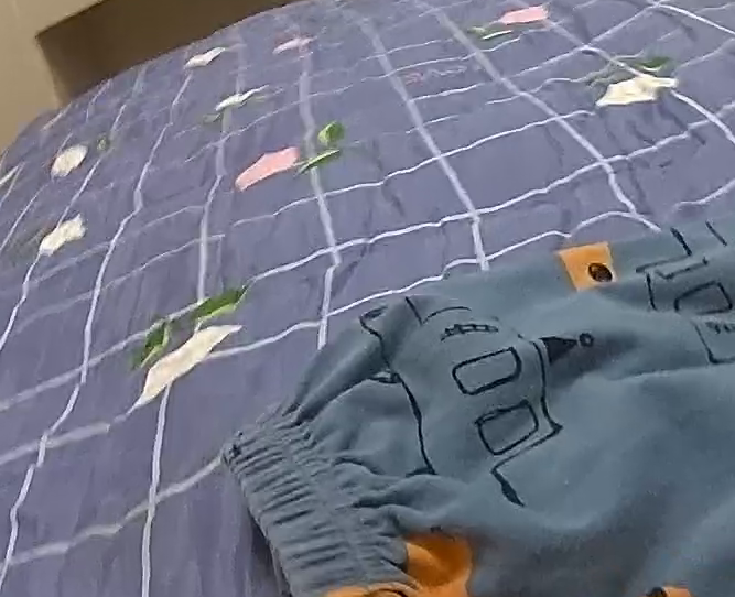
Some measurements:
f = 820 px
- Tell me the distance between the surface at [75, 30] and the surface at [539, 65]. In mm, please. Leave out the unit.
= 1506
- Tell me the distance from the camera to the surface at [539, 65]. In mm, please. Leave out the unit.
= 549
- Which is at less depth: the surface at [0, 305] or the surface at [300, 484]?
= surface at [300, 484]
- Would you say the surface at [303, 477] or the surface at [14, 61] is farther from the camera?
= surface at [14, 61]
- How far from the camera would you say the surface at [75, 30] is (mm)? Leave out the unit.
= 1740
- Does the surface at [597, 334] sit beyond the 500 millimeters mark from the camera?
= No
- What's the 3D distance the surface at [14, 61] to the surface at [597, 334] (mm)? Leave out the unit.
= 1703
